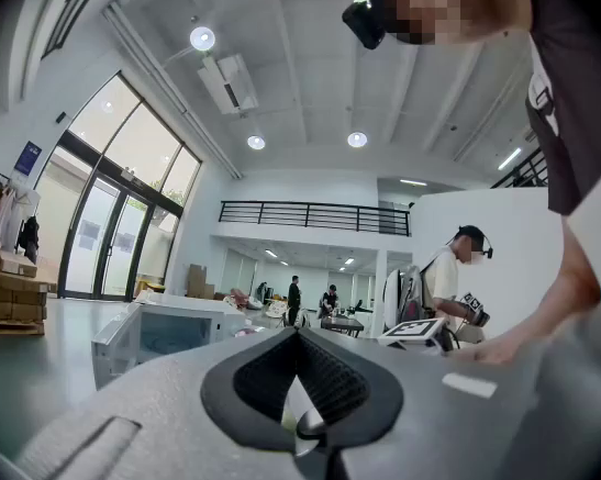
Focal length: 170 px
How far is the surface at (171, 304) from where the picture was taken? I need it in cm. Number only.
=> 53.5
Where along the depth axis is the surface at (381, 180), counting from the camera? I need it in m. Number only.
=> 4.826
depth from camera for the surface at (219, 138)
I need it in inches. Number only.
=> 166.3
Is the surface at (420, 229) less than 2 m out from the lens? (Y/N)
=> N
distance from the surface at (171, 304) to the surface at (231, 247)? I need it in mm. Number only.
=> 5325
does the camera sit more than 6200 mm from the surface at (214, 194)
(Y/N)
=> N
